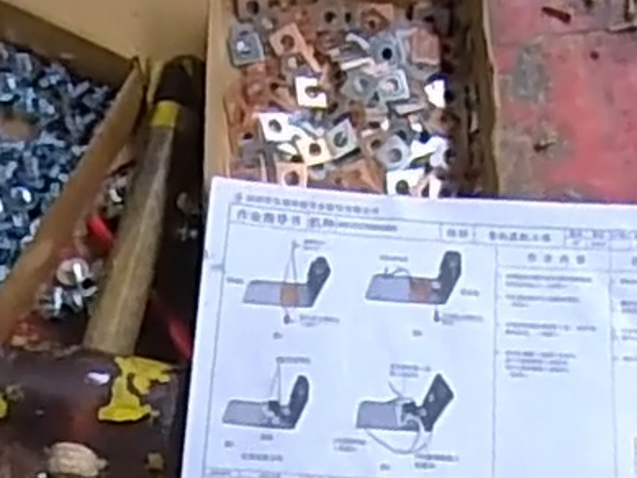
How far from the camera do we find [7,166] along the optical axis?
2.117ft

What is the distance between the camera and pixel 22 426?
54.4cm

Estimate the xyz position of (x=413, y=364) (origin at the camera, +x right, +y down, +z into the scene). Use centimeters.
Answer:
(5.2, 7.0, 54.6)

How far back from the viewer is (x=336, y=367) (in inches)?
21.38

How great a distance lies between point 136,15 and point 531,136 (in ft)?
0.93

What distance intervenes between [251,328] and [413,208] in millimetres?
117

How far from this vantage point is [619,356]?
1.791 feet

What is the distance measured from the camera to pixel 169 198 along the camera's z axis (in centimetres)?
62.5

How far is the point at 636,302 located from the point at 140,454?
0.949 feet

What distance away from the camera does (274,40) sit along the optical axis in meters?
0.69

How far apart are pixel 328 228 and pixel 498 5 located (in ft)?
0.82

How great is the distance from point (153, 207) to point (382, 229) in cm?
14.4

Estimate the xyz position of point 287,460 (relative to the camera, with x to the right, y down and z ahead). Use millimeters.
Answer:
(-17, 119, 523)

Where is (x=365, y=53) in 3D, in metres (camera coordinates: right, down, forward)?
(0.032, -0.122, 0.683)

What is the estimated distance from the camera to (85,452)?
544 millimetres

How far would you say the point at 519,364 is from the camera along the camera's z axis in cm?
54.6

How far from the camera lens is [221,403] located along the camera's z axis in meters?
0.53
